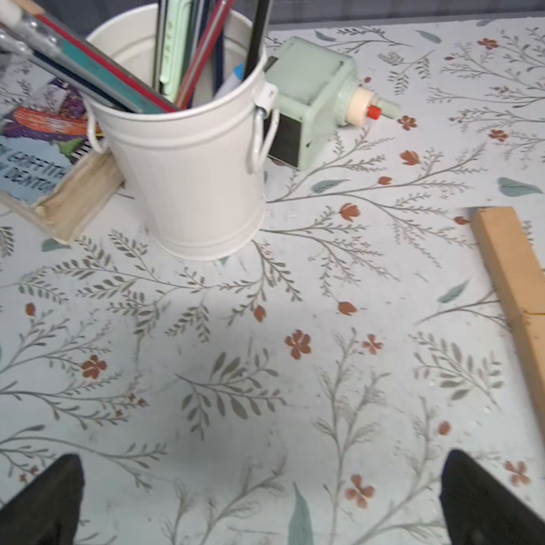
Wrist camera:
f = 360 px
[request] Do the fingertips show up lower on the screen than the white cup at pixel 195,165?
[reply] yes
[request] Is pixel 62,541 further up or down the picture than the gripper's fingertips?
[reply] down
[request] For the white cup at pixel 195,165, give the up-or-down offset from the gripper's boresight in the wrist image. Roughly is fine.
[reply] up: 5 centimeters
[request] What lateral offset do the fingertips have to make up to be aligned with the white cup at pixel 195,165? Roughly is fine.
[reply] left: 3 centimeters
